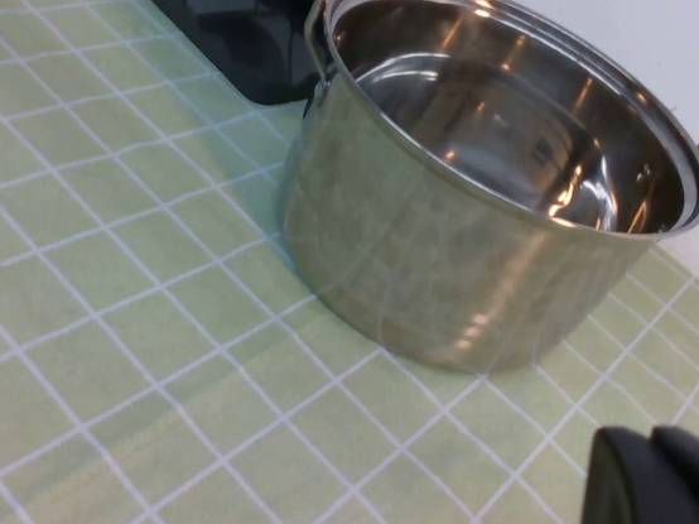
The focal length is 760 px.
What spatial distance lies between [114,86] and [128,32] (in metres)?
0.06

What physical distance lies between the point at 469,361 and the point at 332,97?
162 mm

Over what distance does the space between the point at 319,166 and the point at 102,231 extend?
0.390ft

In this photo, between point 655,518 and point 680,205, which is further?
point 680,205

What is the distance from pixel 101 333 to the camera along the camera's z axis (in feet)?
1.18

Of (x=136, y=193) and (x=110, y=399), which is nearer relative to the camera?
(x=110, y=399)

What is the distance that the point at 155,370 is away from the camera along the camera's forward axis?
1.177ft

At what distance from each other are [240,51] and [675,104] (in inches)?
13.15

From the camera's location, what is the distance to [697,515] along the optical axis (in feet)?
0.29

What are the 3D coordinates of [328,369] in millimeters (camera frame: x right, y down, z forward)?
(-11, 56, 399)

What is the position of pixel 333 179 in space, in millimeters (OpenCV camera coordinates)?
(-8, -42, 394)

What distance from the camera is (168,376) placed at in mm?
359

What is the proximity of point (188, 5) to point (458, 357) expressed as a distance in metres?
0.33

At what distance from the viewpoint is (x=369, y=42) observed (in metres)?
0.46

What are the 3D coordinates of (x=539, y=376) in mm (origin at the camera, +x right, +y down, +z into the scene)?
(113, 69, 458)

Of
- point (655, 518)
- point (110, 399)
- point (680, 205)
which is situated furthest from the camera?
point (680, 205)

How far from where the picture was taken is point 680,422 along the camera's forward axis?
0.48 metres

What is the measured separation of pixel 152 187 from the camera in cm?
43.7

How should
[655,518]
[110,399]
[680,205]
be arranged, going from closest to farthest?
[655,518] → [110,399] → [680,205]

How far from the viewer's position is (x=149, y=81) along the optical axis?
1.635 feet

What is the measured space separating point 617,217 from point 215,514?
30.6cm

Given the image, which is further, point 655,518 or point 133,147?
point 133,147

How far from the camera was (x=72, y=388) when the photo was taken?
33.7cm
